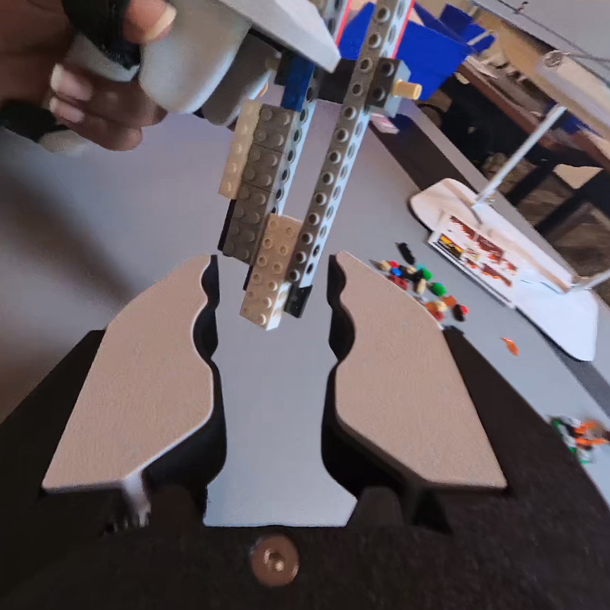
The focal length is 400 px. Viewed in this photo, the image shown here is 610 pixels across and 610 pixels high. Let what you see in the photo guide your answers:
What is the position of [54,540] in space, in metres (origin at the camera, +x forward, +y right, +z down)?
(0.054, -0.035, 0.032)

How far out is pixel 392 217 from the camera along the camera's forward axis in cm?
38.6

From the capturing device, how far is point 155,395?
0.248 feet

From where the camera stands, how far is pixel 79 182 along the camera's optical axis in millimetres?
222

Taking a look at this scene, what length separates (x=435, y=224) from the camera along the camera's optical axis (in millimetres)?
411

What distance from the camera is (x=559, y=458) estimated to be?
0.233 ft

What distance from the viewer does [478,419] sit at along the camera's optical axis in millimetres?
76

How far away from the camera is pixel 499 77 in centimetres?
187.3

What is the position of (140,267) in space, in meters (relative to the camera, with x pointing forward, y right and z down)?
(0.209, -0.092, -0.021)

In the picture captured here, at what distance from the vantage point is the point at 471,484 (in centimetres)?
6.6

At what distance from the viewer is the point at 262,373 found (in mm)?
209
